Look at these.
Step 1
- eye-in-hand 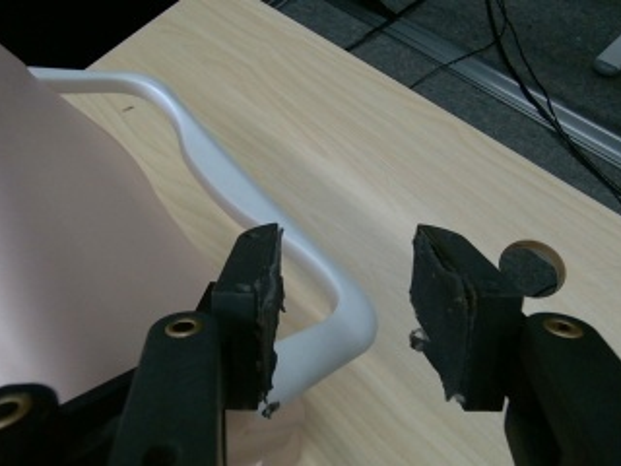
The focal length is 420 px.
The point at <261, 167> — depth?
~425 mm
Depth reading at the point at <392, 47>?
~1320 mm
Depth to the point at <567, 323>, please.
~69 mm
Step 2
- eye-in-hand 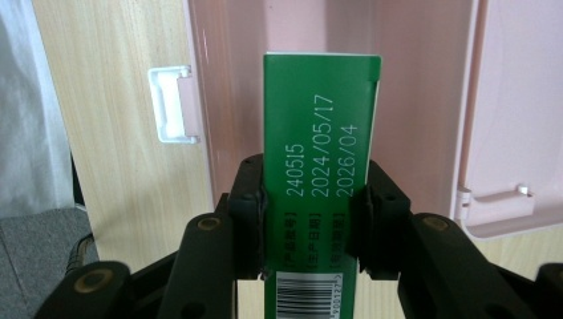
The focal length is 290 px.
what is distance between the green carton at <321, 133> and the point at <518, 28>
~206 mm
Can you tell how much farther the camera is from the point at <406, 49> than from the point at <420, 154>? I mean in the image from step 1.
~906 mm
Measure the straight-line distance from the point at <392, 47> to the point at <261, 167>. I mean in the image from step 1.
~1079 mm
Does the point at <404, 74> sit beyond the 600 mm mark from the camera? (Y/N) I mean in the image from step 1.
Y
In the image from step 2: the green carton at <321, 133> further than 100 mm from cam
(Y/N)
N
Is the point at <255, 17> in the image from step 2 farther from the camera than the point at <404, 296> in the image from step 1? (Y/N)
N
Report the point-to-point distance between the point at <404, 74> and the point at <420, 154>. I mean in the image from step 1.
~967 mm
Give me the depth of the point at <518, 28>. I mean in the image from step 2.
~192 mm
